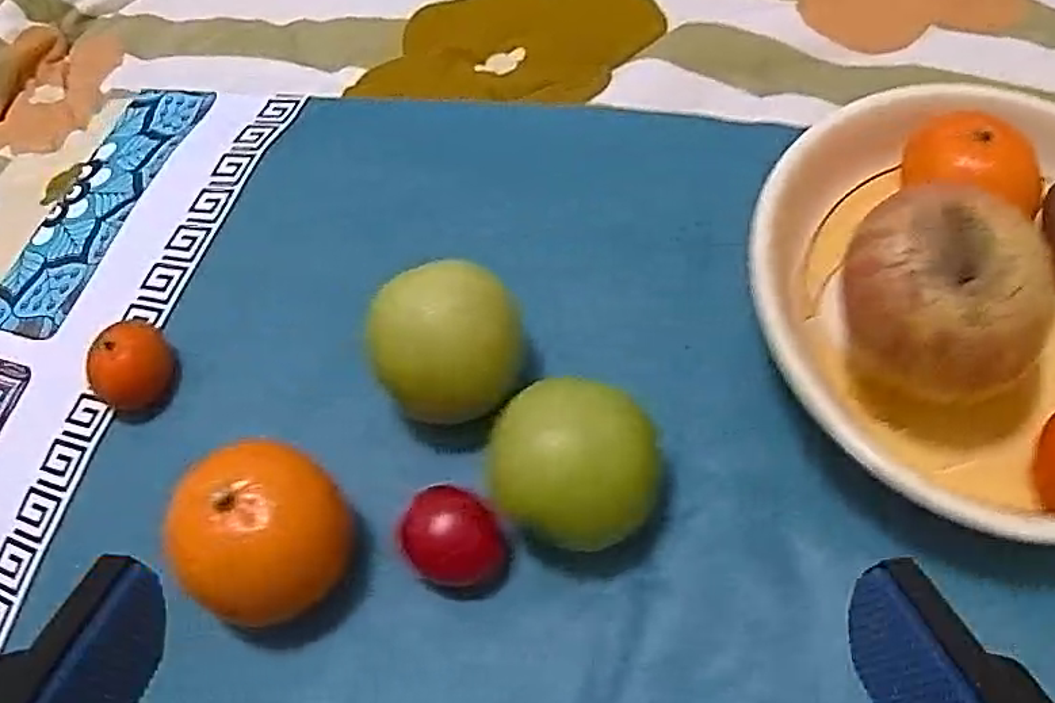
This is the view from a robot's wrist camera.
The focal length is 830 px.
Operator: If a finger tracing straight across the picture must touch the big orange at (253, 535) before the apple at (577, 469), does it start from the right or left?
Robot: left
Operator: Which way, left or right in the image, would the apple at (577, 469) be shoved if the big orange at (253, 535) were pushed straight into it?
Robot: right
